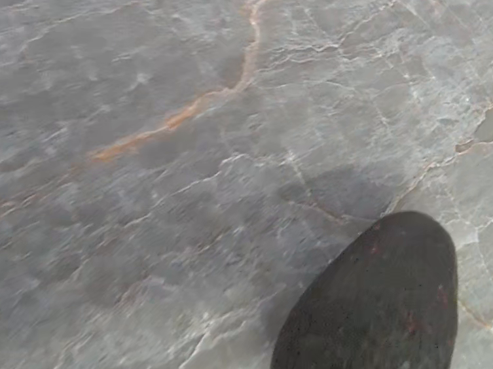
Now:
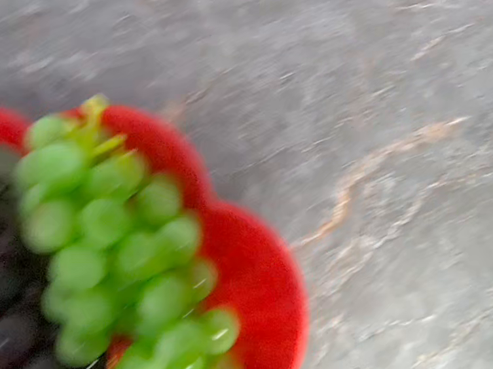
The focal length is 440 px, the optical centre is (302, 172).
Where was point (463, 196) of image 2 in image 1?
out of view
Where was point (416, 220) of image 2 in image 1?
out of view
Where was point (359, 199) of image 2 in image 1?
out of view
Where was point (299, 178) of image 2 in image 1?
out of view
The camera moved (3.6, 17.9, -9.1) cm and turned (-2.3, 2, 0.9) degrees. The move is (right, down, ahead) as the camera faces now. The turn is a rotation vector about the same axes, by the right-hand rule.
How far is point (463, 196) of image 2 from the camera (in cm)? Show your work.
Match in image 1: out of view, so can't triangulate
Depth by eye ~ 28.3 cm
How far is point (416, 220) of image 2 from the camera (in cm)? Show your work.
Match in image 1: out of view, so can't triangulate
Depth by eye ~ 27.4 cm
